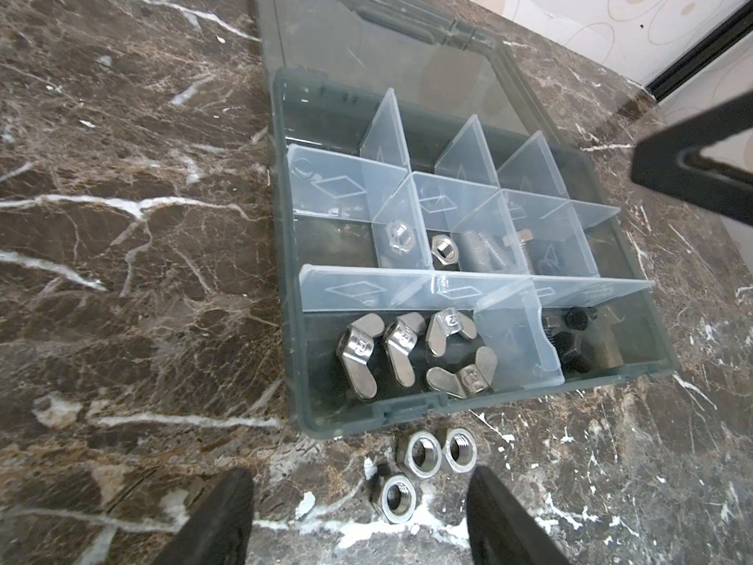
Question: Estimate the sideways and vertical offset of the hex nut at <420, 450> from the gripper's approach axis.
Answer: Right: 0.039 m / down: 0.083 m.

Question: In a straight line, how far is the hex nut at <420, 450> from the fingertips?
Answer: Around 0.124 m.

